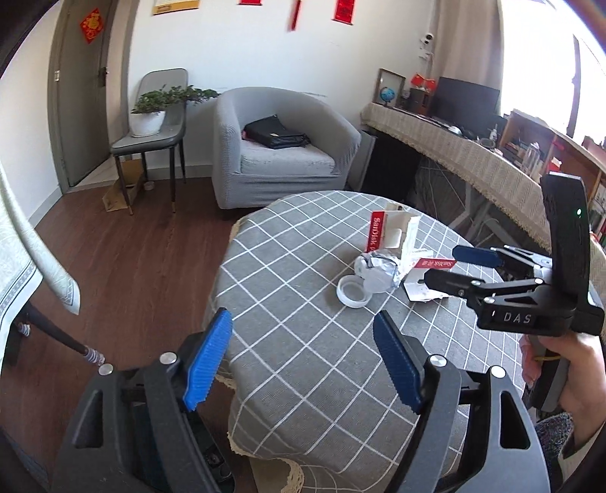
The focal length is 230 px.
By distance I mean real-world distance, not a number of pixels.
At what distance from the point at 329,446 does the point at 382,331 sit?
0.386 ft

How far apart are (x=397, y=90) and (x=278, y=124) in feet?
3.327

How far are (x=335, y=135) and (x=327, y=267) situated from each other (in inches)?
41.19

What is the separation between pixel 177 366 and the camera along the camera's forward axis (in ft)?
0.226

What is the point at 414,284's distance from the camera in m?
0.282

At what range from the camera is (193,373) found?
0.068 metres

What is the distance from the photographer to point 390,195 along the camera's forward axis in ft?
5.639

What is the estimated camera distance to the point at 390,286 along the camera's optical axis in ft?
0.778

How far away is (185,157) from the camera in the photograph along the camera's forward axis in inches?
55.31

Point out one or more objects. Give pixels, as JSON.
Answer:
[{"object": "wall hangings", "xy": [344, 9]}]

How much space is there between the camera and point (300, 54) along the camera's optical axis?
113.2cm

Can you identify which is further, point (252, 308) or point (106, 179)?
point (106, 179)

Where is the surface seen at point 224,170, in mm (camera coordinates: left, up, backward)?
(340, 358, -945)

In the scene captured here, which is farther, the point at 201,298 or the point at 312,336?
the point at 201,298

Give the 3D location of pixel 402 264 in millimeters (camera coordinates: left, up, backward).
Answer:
(-117, -15, -251)

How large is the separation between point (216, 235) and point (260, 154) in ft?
1.456

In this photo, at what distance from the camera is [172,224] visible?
1106 millimetres

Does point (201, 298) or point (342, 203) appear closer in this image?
point (342, 203)
